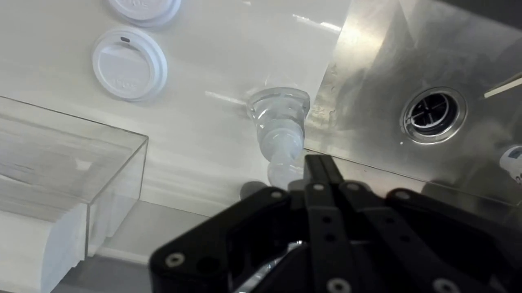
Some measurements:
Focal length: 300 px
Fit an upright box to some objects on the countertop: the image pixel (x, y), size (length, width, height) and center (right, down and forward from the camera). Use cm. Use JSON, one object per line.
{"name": "white plastic cup lid", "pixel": [127, 62], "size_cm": [8.4, 8.4, 1.9], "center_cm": [-15.9, -10.1, 37.1]}

